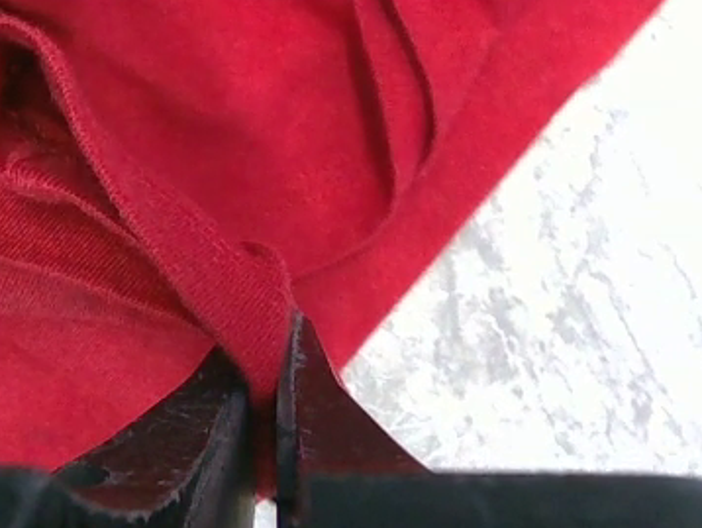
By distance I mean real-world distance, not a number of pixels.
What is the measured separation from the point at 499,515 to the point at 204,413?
0.219 ft

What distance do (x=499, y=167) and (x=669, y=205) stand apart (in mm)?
70

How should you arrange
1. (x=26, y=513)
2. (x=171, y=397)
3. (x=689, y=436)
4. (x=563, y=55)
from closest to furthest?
(x=26, y=513) < (x=171, y=397) < (x=563, y=55) < (x=689, y=436)

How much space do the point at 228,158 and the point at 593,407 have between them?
15.3cm

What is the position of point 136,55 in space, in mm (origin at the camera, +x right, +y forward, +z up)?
(-52, 184, 51)

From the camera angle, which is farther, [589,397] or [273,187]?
[589,397]

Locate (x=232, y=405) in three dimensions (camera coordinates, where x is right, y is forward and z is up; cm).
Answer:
(-1.5, 9.9, -1.8)

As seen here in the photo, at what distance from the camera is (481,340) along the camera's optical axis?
24.8 centimetres

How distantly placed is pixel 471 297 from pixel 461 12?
86 mm

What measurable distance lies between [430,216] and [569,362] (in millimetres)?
76

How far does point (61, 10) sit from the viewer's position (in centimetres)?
17.6

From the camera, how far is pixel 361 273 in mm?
221

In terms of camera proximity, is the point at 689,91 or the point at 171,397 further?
the point at 689,91

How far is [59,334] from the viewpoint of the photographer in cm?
18.7

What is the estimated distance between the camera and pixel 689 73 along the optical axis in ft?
0.835

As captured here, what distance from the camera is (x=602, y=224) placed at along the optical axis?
25.5 cm

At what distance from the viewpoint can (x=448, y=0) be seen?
0.671 ft

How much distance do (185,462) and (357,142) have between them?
0.466 feet

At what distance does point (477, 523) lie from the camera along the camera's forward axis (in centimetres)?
3.3

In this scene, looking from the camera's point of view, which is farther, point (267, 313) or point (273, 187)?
point (273, 187)

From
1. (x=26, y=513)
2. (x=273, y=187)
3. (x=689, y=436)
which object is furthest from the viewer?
(x=689, y=436)

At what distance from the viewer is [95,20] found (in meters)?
0.179

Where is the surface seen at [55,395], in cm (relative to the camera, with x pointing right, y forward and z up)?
(-7.5, 19.2, -3.3)
